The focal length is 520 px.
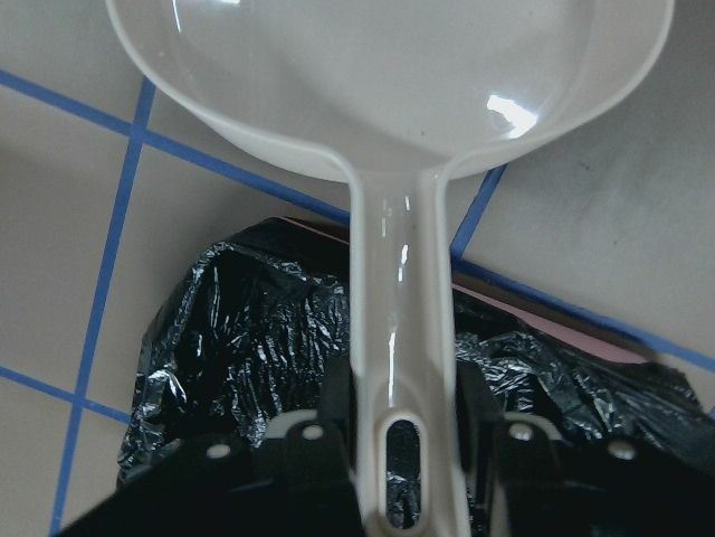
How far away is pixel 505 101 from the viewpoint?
0.255m

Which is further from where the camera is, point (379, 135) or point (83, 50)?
point (83, 50)

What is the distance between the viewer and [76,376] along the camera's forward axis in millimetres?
405

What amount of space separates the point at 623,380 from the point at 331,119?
0.212 meters

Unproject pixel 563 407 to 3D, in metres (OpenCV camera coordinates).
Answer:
(0.112, 0.078, 0.288)

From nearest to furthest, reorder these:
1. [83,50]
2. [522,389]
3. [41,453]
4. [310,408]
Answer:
[522,389]
[310,408]
[83,50]
[41,453]

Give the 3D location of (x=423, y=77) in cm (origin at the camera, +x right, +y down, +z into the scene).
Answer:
(3.1, -9.5, 25.9)

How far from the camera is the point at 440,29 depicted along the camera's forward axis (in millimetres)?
255

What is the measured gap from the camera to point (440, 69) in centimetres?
25.9

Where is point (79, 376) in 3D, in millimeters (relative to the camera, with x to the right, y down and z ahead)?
(-221, 86, 404)

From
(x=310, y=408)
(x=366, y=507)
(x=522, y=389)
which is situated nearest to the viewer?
(x=366, y=507)

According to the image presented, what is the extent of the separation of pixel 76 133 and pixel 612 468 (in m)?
0.377

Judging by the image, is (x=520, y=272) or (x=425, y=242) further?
(x=520, y=272)

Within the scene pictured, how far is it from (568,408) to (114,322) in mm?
321

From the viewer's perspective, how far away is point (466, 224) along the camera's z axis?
351mm

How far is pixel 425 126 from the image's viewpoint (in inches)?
10.17

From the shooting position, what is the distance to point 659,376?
30.6cm

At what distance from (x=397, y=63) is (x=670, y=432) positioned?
245 mm

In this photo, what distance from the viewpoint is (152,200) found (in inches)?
14.28

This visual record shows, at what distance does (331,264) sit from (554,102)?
14.8 centimetres

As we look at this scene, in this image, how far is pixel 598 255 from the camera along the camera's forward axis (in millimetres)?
351

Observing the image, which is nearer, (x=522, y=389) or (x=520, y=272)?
(x=522, y=389)

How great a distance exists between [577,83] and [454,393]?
165 millimetres
